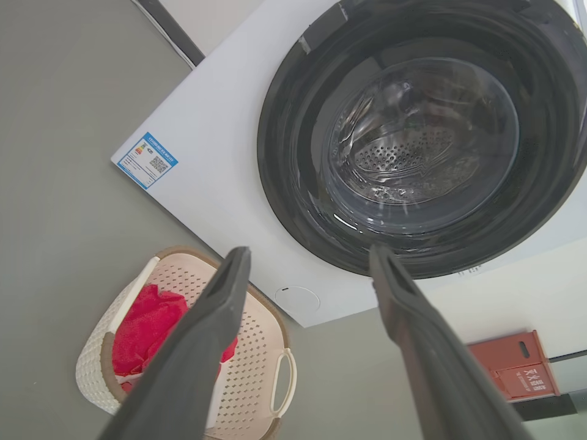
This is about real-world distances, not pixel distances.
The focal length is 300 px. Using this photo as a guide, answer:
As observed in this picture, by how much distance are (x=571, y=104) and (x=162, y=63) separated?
0.93 m

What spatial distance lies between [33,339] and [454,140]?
2.289ft

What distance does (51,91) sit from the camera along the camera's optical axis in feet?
1.91

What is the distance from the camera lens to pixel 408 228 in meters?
0.57

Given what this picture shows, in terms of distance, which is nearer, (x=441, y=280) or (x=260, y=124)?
(x=260, y=124)

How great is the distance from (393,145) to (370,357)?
0.85 metres

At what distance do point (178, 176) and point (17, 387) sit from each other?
0.38 metres

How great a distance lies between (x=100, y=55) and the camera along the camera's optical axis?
2.305 ft

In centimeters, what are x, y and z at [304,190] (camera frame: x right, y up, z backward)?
(1.9, 5.2, -53.0)

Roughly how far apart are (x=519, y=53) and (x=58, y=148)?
0.76m

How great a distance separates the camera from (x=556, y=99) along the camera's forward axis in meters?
0.39

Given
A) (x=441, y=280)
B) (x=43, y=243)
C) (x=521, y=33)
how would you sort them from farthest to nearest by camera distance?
1. (x=441, y=280)
2. (x=43, y=243)
3. (x=521, y=33)

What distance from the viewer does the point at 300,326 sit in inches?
33.65

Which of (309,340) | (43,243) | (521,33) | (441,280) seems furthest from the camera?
(309,340)

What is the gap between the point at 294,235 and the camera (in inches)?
22.99

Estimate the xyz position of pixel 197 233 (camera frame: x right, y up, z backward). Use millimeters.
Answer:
(-214, -28, -678)

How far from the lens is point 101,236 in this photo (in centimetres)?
55.0

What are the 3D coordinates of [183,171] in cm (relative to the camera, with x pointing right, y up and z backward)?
(-20.9, 9.3, -57.7)

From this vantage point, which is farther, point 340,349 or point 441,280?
point 340,349

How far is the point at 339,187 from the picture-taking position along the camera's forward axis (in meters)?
0.54

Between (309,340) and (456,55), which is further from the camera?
(309,340)

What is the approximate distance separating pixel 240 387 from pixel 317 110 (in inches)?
19.97

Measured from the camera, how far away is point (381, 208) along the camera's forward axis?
1.868 ft
